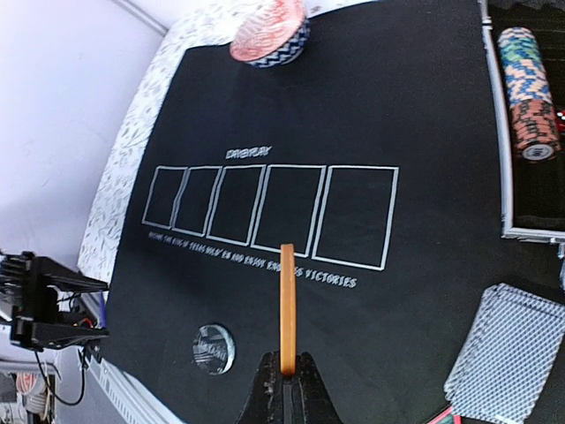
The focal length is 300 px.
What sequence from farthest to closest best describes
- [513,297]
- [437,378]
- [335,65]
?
[335,65] → [437,378] → [513,297]

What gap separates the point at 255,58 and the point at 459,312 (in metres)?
0.34

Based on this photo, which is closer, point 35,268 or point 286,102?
point 35,268

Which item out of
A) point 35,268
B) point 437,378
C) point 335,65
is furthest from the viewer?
point 335,65

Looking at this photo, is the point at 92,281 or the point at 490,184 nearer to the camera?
the point at 490,184

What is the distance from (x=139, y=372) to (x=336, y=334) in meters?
0.34

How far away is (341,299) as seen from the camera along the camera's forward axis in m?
0.26

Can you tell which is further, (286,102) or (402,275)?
(286,102)

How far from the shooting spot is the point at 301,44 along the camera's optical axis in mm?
341

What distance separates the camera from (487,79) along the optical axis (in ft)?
0.75

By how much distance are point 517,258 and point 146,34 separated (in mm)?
940

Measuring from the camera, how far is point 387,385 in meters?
0.22

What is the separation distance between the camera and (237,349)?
307 mm

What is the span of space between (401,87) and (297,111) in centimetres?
12.7

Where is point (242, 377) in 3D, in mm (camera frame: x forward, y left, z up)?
(294, 46, -184)

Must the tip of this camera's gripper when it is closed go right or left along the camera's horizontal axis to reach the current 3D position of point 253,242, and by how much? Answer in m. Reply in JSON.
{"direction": "left", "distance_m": 0.035}

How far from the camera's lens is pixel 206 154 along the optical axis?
16.59 inches

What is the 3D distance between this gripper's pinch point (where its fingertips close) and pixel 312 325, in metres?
0.19

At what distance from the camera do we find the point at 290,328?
83 millimetres

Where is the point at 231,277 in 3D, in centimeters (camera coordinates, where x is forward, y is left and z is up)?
(33.7, 6.0, -7.8)

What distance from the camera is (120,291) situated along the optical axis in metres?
0.45

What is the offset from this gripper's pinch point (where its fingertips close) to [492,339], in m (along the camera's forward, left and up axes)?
(0.070, -0.145, -0.039)

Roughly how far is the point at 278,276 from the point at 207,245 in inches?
4.60

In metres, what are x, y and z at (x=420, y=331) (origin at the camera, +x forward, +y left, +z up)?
(0.216, -0.112, -0.100)

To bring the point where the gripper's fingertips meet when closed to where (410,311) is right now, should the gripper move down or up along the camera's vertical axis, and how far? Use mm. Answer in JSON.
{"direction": "down", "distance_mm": 32}

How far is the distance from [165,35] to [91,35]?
22.5cm

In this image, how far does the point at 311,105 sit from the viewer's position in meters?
0.34
